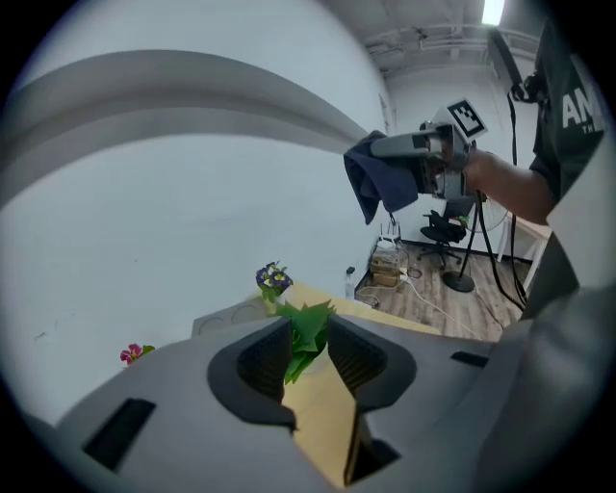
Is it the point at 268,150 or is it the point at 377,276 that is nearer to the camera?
the point at 268,150

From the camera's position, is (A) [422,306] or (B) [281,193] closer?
(B) [281,193]

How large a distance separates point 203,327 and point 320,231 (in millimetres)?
707

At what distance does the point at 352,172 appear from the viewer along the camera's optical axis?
0.683 feet

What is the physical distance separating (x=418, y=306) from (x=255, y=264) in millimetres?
1524

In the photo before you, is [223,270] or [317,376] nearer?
[317,376]

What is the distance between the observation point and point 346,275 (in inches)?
48.26

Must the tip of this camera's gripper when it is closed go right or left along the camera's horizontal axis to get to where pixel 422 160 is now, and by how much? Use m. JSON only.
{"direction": "right", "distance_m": 0.165}

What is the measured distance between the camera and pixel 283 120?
502 millimetres

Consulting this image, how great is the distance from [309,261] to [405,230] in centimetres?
227.8

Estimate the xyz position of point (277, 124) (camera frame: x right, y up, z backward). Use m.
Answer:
(-0.126, 0.503, -0.487)

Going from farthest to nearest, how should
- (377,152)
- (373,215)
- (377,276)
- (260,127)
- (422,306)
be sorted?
(377,276), (422,306), (260,127), (373,215), (377,152)

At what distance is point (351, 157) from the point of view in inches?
7.26

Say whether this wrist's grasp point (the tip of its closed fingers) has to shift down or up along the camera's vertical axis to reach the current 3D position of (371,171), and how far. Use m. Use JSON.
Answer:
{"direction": "up", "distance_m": 0.160}

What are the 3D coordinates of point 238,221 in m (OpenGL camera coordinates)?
(-0.236, 0.083, -0.457)

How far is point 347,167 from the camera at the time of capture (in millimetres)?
205

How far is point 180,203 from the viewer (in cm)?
30.7

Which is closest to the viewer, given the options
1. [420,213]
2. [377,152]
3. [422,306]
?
[377,152]

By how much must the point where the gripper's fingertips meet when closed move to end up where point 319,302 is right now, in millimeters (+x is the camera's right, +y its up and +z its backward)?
(29, -140, -366)

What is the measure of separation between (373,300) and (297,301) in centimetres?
118.8

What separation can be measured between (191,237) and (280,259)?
14.47 inches

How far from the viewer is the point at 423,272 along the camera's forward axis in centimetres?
160.5

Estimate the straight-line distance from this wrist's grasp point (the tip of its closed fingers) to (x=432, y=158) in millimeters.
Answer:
251

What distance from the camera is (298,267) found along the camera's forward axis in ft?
2.43

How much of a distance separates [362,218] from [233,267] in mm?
1240

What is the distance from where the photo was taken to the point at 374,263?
160.6cm

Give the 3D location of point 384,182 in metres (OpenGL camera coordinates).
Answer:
(0.111, 0.093, -0.187)
